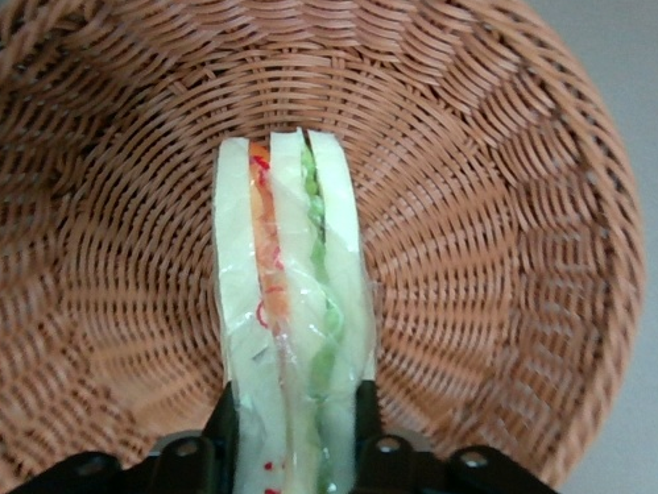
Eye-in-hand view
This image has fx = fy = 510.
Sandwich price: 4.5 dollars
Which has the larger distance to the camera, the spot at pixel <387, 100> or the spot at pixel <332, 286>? spot at pixel <387, 100>
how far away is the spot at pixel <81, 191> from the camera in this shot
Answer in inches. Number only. 9.3
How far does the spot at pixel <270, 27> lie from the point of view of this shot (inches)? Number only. 8.2
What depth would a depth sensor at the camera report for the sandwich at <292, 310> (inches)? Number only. 6.0
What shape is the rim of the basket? The basket's rim is rounded.
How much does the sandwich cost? 4.5 dollars
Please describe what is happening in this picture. A black gripper at the bottom of the view is around a sandwich in clear wrapping. The sandwich has white bread with orange and green fillings showing. Behind it is a brown woven basket, with a plain grey surface visible beyond its rim.
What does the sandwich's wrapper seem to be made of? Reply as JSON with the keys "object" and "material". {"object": "sandwich wrapper", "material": "clear plastic"}
